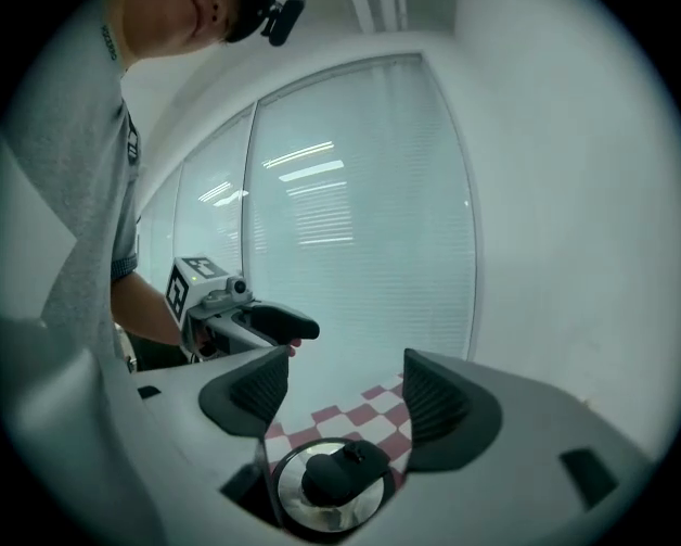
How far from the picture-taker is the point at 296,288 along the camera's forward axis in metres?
0.722

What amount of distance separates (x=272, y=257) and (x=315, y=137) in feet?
2.027

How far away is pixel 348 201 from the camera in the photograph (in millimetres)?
621

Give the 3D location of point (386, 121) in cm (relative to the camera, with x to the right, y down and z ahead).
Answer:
(19.6, -65.6, 54.1)

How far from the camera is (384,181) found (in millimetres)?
571

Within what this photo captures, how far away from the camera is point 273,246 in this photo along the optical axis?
2.460 feet

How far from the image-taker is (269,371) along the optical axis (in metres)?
0.069

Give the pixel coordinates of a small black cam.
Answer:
(280, 20)

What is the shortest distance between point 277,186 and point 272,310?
0.736 m

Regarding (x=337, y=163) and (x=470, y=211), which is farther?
(x=337, y=163)

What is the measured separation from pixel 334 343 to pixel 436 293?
1.512ft

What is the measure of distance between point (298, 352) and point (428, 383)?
0.805 metres

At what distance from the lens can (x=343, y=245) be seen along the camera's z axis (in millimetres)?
641

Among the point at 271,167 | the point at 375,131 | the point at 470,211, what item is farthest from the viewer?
the point at 271,167

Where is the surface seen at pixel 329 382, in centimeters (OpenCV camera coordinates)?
(-5.6, 52.5, 70.5)

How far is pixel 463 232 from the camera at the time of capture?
0.494m

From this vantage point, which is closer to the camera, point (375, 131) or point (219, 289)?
point (219, 289)

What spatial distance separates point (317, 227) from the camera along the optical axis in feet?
2.201
